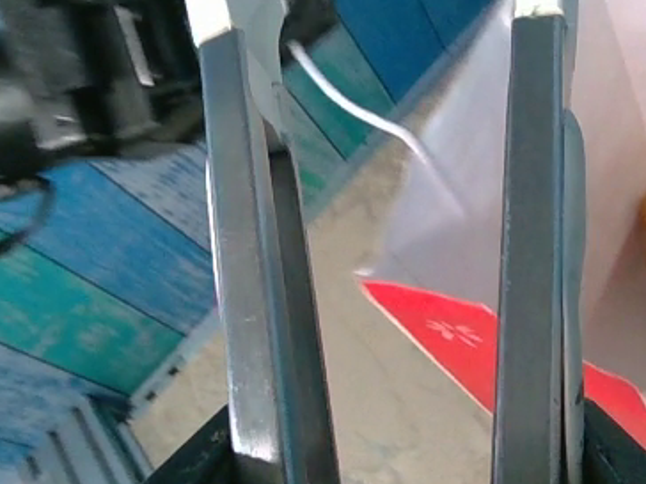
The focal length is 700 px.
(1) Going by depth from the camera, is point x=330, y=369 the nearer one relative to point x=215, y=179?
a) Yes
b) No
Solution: b
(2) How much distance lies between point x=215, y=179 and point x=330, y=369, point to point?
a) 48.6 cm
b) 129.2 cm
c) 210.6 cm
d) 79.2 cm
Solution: a
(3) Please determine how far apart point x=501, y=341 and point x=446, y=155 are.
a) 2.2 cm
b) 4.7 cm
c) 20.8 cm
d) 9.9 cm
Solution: c
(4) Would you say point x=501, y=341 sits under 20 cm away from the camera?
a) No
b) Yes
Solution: b
